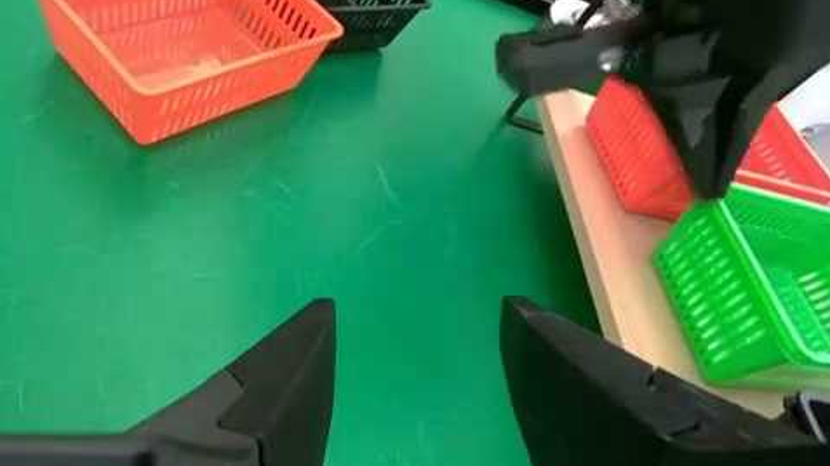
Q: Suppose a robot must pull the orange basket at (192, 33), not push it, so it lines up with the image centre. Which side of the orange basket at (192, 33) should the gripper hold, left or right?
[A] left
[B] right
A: B
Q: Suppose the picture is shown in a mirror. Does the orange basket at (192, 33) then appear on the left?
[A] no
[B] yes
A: A
